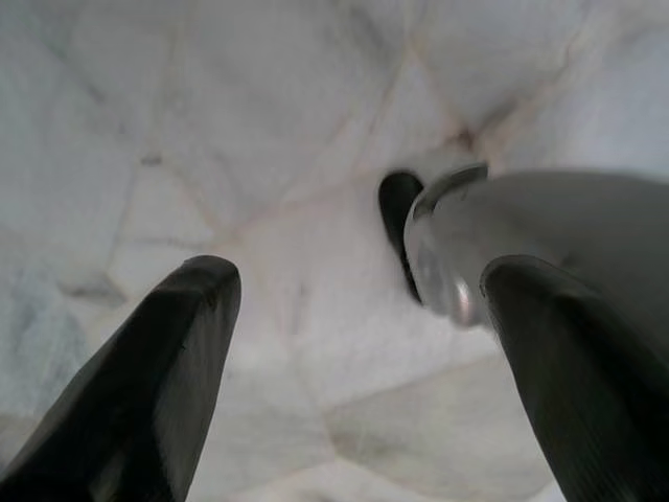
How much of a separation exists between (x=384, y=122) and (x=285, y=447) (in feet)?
1.754

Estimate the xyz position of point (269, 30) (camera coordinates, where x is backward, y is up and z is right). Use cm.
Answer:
(-57.5, 29.9, -9.9)

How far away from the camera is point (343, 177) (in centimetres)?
59.9

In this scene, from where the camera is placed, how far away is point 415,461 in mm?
670

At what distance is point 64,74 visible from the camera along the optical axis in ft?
2.012

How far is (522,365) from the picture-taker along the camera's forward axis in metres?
0.087

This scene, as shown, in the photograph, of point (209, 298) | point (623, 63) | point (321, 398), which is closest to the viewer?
point (209, 298)

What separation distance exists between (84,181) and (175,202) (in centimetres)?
14.3

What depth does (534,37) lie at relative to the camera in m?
0.545

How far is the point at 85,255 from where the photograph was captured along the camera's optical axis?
654 millimetres

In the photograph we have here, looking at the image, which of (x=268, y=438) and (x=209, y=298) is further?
(x=268, y=438)

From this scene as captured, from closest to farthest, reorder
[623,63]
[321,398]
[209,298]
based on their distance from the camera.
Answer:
[209,298]
[623,63]
[321,398]

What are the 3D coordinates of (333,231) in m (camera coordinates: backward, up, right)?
(-0.616, 0.026, -0.011)

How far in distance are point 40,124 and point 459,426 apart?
791mm

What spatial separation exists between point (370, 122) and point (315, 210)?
0.145 meters

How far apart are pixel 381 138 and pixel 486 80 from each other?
157 mm

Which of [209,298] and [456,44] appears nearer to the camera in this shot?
[209,298]

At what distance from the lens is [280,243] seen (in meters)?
0.628

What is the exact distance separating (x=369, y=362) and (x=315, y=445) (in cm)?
17.3

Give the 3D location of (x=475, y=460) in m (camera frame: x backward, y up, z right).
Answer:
(-0.653, -0.328, 0.207)

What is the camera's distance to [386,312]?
0.632 metres

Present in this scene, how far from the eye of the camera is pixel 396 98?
573mm
